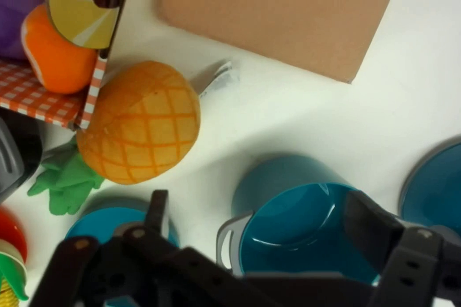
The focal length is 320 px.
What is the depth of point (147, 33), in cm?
26.9
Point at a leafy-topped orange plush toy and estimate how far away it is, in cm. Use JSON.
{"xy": [138, 138], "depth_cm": 21.9}
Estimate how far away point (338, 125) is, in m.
0.296
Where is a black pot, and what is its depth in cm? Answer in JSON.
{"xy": [2, 131], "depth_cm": 20.7}
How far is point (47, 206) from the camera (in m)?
0.318
